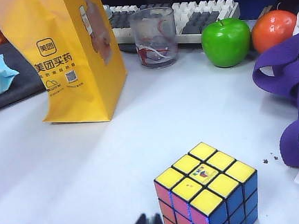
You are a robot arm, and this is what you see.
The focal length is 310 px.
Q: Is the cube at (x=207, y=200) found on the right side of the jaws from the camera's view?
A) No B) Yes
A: B)
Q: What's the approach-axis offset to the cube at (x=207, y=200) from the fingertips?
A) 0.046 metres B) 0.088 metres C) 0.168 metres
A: B)
